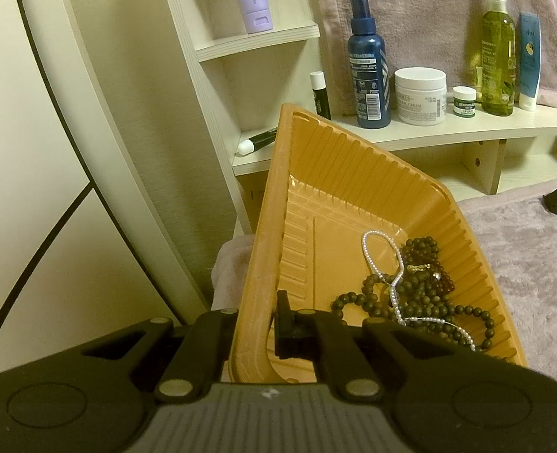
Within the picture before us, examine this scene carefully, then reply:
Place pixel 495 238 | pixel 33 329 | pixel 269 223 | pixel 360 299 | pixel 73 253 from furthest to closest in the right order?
pixel 73 253 > pixel 495 238 > pixel 33 329 > pixel 360 299 > pixel 269 223

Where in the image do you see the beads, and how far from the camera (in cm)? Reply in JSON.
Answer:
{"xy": [419, 290], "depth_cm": 24.1}

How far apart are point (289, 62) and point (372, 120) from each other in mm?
123

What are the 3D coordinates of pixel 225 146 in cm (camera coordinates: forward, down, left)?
(32.5, -8.4, 5.6)

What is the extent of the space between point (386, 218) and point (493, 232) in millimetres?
132

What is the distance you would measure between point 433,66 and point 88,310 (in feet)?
1.772

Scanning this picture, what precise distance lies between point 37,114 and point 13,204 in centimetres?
11.8

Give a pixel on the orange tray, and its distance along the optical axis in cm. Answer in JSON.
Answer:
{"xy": [274, 205], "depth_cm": 15.3}

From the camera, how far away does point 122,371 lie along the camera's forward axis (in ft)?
0.203

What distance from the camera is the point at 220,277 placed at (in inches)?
14.07

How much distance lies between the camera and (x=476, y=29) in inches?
11.26

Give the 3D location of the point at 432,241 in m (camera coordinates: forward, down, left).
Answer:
(0.293, 0.016, -0.155)

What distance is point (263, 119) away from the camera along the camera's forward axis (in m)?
0.394

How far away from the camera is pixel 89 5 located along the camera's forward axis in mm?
274

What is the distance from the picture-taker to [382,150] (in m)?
0.305

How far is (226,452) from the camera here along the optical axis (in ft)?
0.142

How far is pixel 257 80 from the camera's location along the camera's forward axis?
1.185 feet

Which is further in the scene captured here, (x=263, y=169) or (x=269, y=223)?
(x=263, y=169)

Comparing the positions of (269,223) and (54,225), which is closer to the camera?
(269,223)

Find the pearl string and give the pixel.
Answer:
[385, 265]
